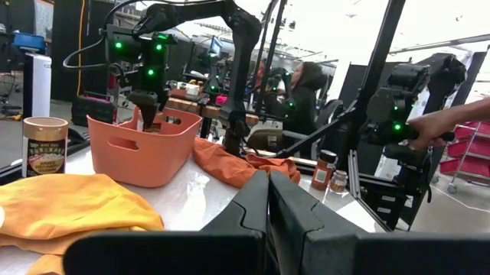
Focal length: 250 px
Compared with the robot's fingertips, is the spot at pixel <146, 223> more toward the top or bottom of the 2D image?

bottom

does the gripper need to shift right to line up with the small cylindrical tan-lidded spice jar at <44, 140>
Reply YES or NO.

NO

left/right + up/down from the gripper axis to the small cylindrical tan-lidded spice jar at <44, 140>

left 0.337 m, down 0.080 m

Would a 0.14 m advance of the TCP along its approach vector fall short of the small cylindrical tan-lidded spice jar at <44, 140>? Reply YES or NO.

YES

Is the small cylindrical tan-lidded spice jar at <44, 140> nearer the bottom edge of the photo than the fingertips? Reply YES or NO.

NO

